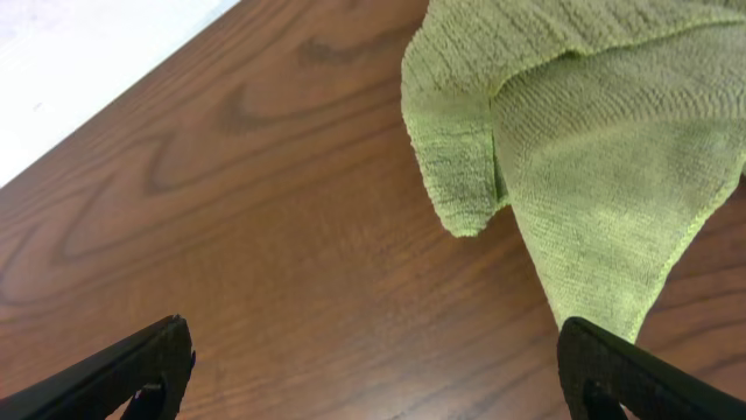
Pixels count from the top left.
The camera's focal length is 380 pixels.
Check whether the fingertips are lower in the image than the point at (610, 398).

No.

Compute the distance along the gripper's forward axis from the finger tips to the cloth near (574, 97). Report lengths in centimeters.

Roughly 8 centimeters.

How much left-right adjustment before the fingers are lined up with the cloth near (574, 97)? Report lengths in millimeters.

About 77 millimeters to the right.

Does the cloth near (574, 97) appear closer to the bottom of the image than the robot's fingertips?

No.

